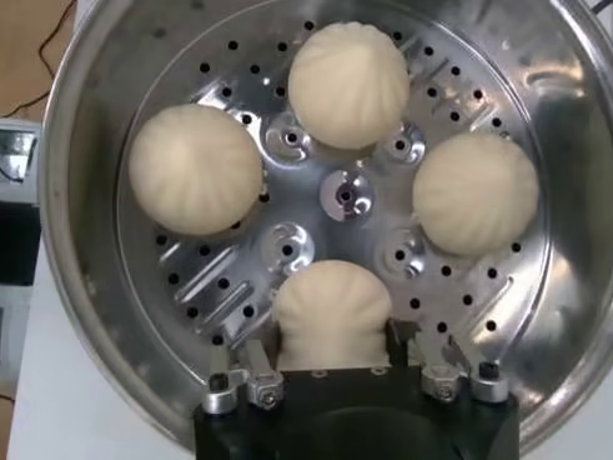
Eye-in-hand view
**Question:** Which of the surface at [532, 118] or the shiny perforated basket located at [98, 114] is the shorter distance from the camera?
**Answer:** the shiny perforated basket located at [98, 114]

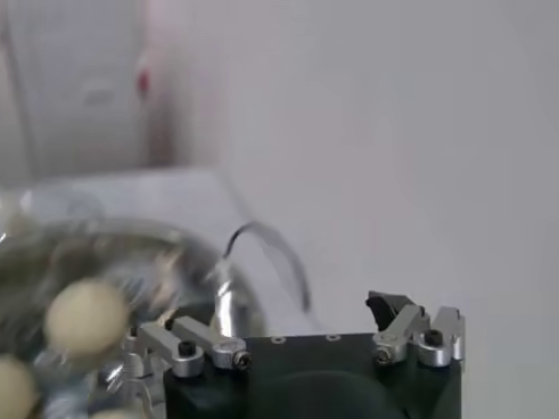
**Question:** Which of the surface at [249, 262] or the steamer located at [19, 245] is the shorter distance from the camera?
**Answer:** the steamer located at [19, 245]

